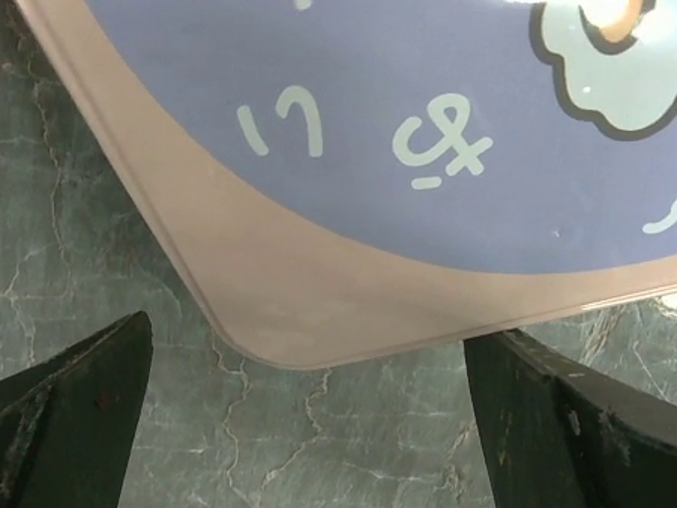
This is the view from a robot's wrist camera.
Relative to the camera, the spot at (464, 42) sits at a depth of 0.096 m.
The distance from the camera to the spot at (607, 432) is 0.080 m.
Relative to the camera, the spot at (122, 293) sits at a depth of 0.173 m.
